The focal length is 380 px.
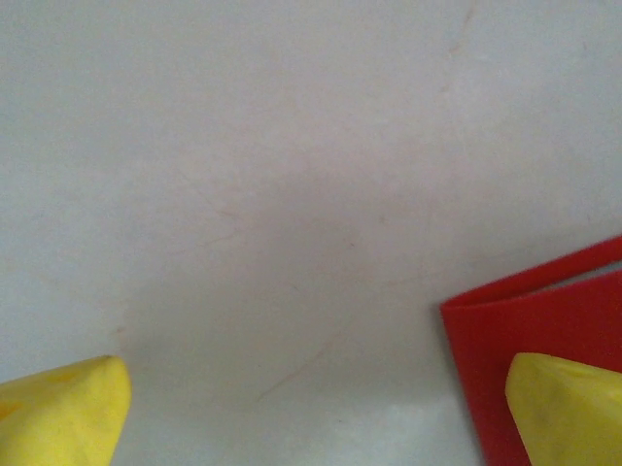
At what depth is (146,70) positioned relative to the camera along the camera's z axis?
0.106m

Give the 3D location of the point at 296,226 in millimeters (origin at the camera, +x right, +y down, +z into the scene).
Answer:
(-4, -2, 110)

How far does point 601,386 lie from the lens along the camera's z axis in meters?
0.070

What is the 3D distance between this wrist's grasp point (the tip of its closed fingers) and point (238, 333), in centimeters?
3.0

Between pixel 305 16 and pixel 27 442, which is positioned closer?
pixel 27 442

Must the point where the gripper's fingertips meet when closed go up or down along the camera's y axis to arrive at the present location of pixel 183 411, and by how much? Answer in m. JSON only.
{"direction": "down", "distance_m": 0.018}

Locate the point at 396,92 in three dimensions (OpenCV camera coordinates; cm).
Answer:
(2.4, -4.0, 10.9)

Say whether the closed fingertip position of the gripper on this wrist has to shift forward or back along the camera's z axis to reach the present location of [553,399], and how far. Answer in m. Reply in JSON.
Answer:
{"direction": "back", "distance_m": 0.018}

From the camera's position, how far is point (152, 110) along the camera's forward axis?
107 mm

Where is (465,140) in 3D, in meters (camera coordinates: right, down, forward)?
(0.045, -0.027, 0.111)

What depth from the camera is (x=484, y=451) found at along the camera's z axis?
0.371ft

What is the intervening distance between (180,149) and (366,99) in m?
0.055

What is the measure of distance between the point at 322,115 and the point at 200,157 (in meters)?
0.037

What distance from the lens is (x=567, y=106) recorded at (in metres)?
0.111

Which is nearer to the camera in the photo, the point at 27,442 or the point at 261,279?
the point at 27,442

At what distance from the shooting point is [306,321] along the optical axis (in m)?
0.112

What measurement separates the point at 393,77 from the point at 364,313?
6.9 centimetres

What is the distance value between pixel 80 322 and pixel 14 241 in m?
0.030

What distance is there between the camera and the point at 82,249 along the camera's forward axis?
0.356 feet

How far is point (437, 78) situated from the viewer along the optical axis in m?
0.110

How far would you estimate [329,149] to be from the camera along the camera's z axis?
11.0 cm

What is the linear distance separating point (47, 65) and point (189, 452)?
11.9 centimetres

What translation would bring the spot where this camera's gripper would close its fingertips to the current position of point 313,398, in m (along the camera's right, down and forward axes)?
(-0.001, 0.015, 0.020)

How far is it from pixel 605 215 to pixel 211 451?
0.138 metres
